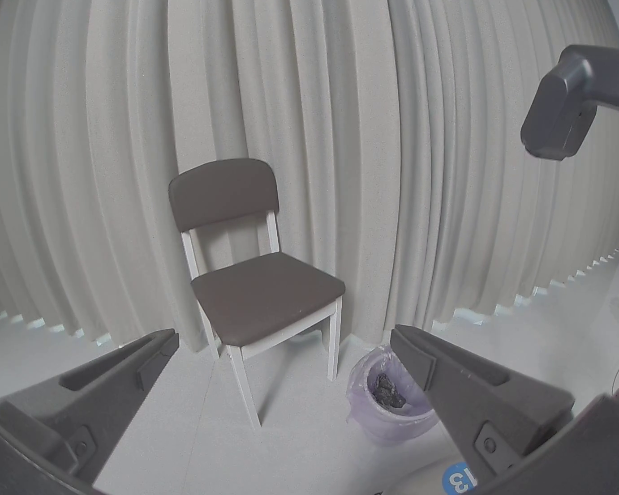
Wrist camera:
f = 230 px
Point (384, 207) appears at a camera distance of 78.2 centimetres.
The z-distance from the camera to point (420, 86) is 60.9 centimetres.
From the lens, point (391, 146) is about 69.1 centimetres away.
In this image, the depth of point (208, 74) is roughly 59.1 centimetres.
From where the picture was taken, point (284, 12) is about 52.5 centimetres away.
